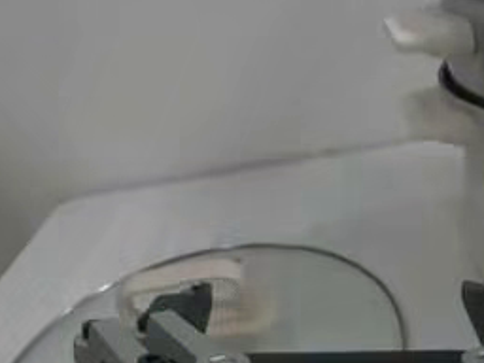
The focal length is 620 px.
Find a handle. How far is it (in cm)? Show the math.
Location: (428, 31)
Opposite edges: (386, 32), (471, 32)
Span in pixels = 471 - 386 = 85 px
Physical span ≈ 5.3 cm
Depth = focal length × physical span / span in pixels = 620 × 5.3 / 85 = 38.7 cm
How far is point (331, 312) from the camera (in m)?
0.447
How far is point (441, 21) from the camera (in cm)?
37.5
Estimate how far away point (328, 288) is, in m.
0.476
